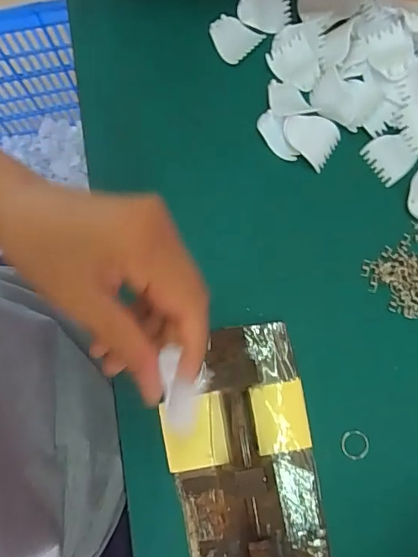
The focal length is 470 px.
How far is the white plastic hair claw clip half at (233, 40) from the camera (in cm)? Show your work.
Edges: (217, 18), (249, 54)
Physical span: about 4.3 cm
Span in the image = sqrt((249 - 217)^2 + (54 - 18)^2) = 48 px
Distance = focal length * physical span / span in the image = 470 * 4.3 / 48 = 42.1 cm
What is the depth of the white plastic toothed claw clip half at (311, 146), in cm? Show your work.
Edges: (286, 117), (328, 159)
Physical span: about 5.1 cm
Span in the image = sqrt((328 - 286)^2 + (159 - 117)^2) = 59 px
Distance = focal length * physical span / span in the image = 470 * 5.1 / 59 = 40.6 cm
